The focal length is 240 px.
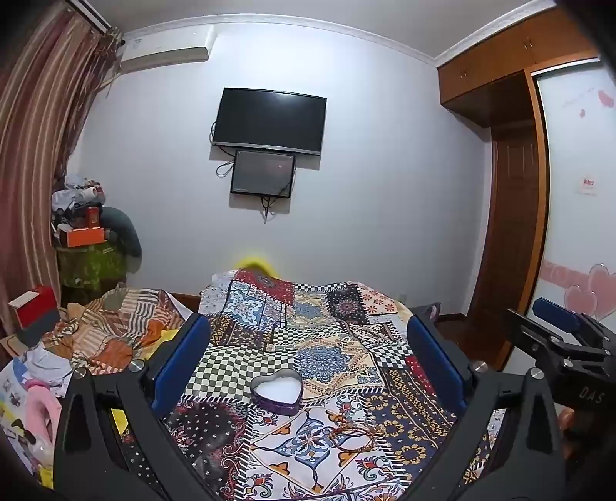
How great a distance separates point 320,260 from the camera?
1687 mm

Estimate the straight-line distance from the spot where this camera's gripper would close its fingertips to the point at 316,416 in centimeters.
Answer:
29.9

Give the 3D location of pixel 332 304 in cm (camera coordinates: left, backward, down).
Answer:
(-10.0, -95.5, 23.2)

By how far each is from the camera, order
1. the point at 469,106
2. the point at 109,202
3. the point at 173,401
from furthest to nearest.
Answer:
the point at 469,106, the point at 109,202, the point at 173,401

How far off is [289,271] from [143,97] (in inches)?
71.67

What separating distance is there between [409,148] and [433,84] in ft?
2.57

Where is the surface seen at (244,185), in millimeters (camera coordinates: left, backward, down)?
(409, -1439, -403)

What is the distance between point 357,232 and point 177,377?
1.68 meters

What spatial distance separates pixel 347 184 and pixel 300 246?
540 mm

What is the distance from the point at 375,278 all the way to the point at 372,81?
157.5 cm

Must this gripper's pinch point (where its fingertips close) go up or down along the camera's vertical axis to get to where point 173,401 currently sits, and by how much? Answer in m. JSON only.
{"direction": "down", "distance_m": 0.026}

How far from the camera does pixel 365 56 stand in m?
1.42

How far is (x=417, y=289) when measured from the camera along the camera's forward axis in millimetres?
1882

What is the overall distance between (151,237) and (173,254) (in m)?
0.22

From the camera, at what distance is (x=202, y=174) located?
1.44 m

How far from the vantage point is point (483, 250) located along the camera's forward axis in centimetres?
184.6

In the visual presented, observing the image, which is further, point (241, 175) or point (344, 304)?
point (241, 175)

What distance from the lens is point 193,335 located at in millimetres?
95

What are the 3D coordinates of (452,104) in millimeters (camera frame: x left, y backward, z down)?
(-1270, -1509, -1267)

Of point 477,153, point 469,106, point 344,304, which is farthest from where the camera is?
point 477,153

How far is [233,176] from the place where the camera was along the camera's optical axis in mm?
1422

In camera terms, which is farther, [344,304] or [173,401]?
[344,304]

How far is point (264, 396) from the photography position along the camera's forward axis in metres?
0.36

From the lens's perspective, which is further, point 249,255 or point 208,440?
point 249,255

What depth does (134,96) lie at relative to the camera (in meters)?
1.20

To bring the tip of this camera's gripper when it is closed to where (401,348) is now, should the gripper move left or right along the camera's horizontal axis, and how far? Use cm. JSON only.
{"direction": "right", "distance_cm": 24.1}

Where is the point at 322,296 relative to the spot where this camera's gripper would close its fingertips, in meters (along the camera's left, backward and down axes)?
(-0.061, -0.871, 0.173)
